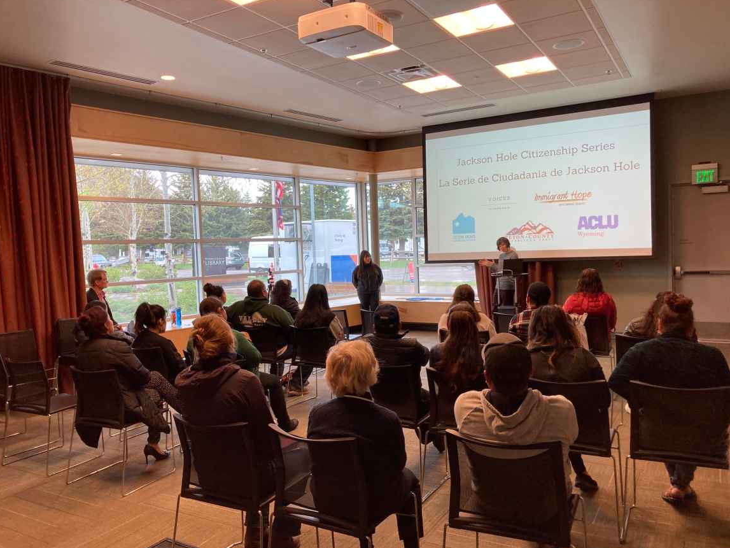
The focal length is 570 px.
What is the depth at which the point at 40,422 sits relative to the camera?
5.30 meters

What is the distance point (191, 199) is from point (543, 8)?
5.73 metres

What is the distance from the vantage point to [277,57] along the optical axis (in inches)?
211

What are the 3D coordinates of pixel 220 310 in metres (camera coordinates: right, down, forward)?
(-1.11, 0.28, 4.41)

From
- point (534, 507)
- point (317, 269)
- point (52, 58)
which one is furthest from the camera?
point (317, 269)

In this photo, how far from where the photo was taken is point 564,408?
215cm

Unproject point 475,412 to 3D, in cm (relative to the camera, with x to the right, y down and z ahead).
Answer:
(42, 53, 219)

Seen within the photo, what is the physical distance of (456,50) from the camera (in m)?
5.35

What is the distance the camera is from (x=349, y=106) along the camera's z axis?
7.92 meters

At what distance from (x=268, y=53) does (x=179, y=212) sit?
3.71 m

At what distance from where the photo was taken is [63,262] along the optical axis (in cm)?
602

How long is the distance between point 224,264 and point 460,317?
6.30 metres

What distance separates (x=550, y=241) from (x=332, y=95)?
3835mm

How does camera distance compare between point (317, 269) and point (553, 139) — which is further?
point (317, 269)

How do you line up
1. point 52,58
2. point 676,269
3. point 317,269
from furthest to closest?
point 317,269 > point 676,269 > point 52,58

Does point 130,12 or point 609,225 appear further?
point 609,225

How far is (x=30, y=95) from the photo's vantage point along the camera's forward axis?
5.71 metres

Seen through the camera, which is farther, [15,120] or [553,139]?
[553,139]

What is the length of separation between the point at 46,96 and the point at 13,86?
31 cm

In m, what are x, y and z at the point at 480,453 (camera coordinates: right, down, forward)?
(0.41, 0.63, 2.03)

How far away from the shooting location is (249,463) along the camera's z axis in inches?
93.3

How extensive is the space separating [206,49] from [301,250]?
17.0ft

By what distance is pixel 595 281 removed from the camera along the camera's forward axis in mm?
5034
